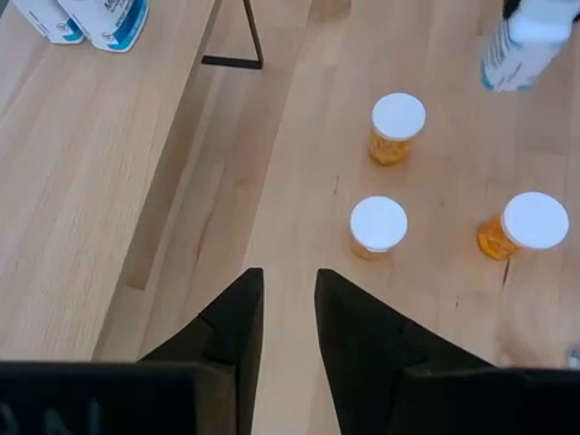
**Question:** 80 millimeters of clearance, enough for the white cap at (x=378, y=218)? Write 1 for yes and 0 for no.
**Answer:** 1

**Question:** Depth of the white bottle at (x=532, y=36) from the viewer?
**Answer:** 269 millimeters

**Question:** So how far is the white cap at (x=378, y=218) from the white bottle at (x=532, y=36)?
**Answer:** 163 millimeters

